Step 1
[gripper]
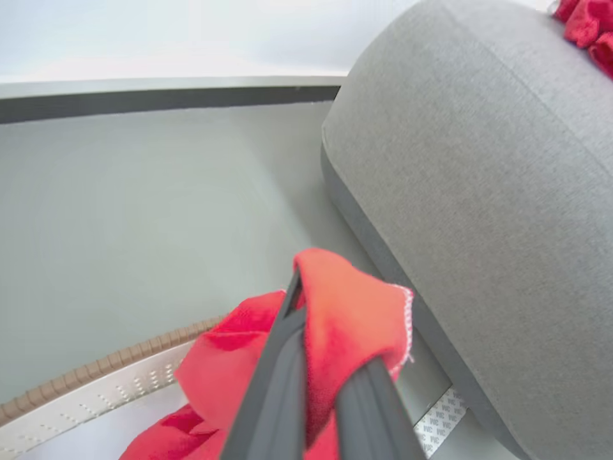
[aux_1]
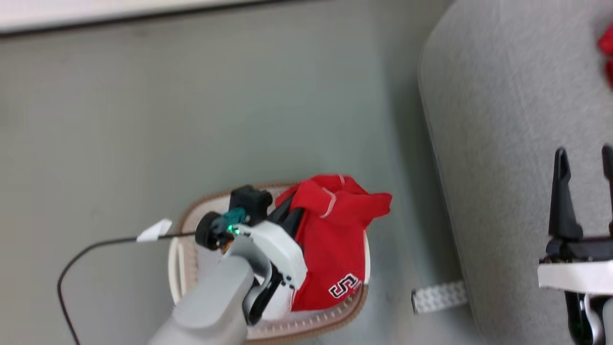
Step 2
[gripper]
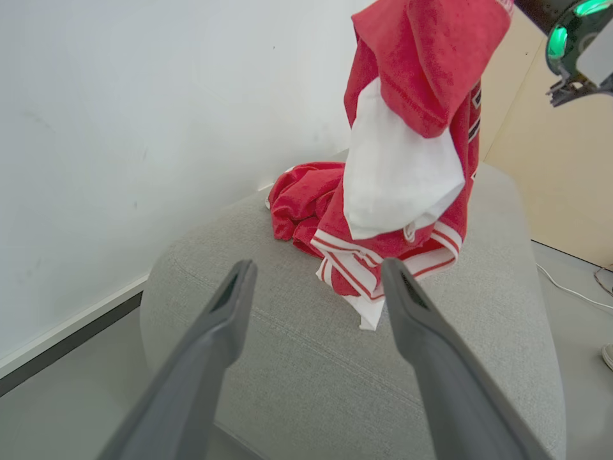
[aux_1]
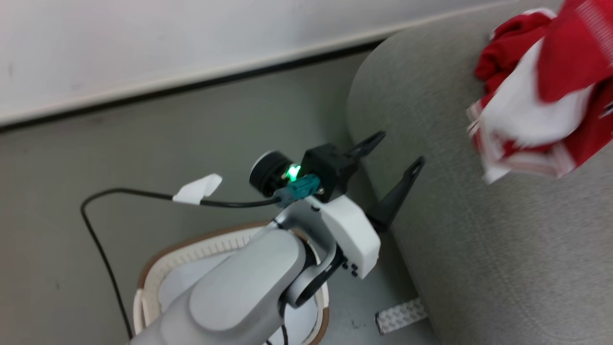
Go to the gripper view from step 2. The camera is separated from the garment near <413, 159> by 20.7 centimeters.
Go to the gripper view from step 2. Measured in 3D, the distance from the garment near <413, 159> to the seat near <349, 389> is 24.0 centimeters.
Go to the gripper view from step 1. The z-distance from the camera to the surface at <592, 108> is 26.8 centimeters.
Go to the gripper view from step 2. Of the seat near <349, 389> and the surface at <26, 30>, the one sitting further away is the surface at <26, 30>.
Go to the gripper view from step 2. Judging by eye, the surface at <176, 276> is 40.0 centimeters from the camera.
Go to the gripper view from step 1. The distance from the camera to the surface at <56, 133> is 44.7 centimeters.
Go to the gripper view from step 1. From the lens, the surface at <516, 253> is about 28.6 centimeters away.
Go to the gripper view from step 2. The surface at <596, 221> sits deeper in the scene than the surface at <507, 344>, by 86.7 centimeters.
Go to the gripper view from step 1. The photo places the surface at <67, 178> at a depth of 41.9 centimeters.
